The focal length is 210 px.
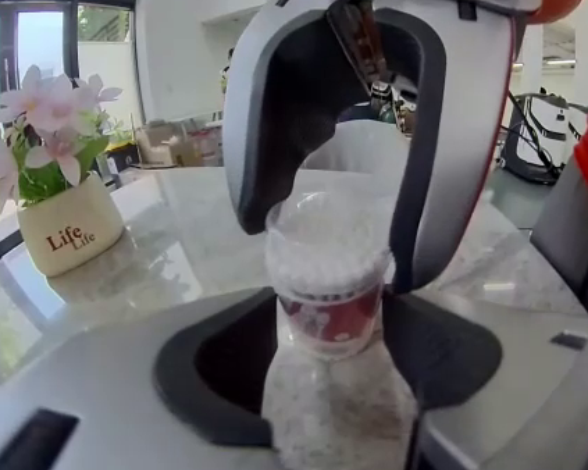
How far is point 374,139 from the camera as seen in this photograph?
0.458 metres

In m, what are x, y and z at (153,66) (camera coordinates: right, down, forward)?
(-1.810, -1.922, 1.793)

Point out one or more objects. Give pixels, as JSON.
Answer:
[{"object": "cotton swab container", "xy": [332, 313]}, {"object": "clear lid", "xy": [328, 227]}]

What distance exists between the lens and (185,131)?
89.54 inches

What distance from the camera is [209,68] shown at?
254.1 centimetres

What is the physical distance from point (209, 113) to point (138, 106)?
949 millimetres

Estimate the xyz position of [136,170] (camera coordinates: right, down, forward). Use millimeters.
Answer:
(-1754, -621, 1982)

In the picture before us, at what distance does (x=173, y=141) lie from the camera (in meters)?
2.069

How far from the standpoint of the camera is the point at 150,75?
71.99 inches

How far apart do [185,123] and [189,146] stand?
0.405m

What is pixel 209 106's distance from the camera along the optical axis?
2.815 m

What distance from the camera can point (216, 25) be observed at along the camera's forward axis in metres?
2.253

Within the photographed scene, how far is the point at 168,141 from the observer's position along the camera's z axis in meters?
2.070

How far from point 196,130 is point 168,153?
2.262 ft
